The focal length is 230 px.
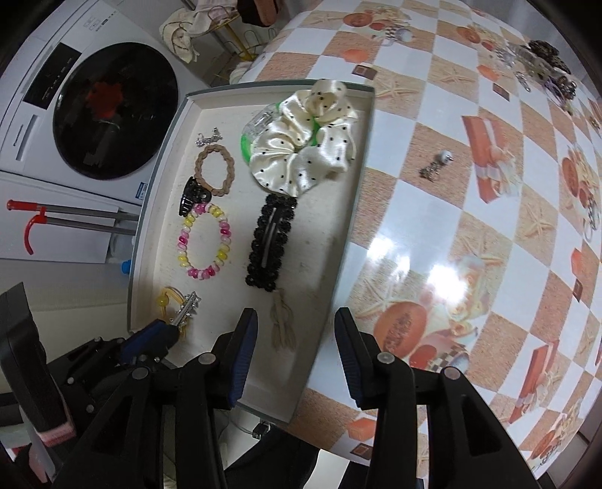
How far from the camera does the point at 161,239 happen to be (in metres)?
0.236

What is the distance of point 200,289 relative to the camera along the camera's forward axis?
21.4cm

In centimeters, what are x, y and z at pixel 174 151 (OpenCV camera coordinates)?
(-13.8, -12.0, 21.9)

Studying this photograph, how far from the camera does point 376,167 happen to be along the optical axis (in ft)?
0.584

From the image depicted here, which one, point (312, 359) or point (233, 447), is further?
point (233, 447)

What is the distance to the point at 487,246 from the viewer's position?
0.147m

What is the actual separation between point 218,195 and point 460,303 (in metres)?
0.240

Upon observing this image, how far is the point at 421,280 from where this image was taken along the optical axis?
0.164m

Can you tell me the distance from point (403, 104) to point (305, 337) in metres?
0.237

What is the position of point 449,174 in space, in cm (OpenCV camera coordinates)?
(13.3, -7.1, 15.9)

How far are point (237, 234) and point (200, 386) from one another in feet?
0.510

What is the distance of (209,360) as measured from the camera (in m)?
0.077

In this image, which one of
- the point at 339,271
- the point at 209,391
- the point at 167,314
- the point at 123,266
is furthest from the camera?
the point at 123,266

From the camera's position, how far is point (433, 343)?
157 millimetres

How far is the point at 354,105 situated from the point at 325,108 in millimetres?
52

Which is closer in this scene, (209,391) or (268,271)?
(209,391)

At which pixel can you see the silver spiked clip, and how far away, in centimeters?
(187,306), 21.1 centimeters

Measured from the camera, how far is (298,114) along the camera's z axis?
15.7 centimetres
